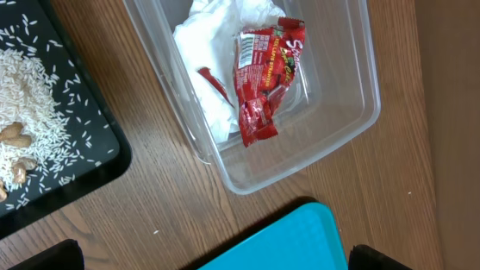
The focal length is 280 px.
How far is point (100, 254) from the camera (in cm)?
32.2
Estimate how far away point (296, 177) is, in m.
0.400
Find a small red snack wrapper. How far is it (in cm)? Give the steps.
Location: (270, 47)
Edge pixels: (260, 139), (272, 26)
Size in pixels = sqrt((272 - 260)^2 + (139 - 26)^2) = 114 px
Physical size: about 11.3 cm
Depth = focal length * physical size / size in pixels = 280 * 11.3 / 114 = 27.8 cm
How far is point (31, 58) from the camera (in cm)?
25.4
